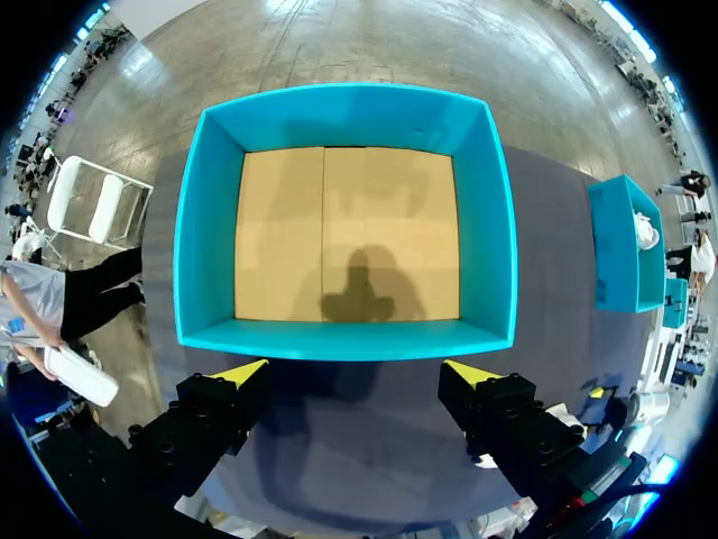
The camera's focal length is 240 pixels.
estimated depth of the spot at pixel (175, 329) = 34.7 cm.
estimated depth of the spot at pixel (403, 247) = 34.6 cm.
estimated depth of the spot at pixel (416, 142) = 32.1 cm.
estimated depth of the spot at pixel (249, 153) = 34.3 cm.
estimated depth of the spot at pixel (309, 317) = 34.5 cm.
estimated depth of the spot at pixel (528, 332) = 34.9 cm.
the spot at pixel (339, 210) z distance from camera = 34.5 cm.
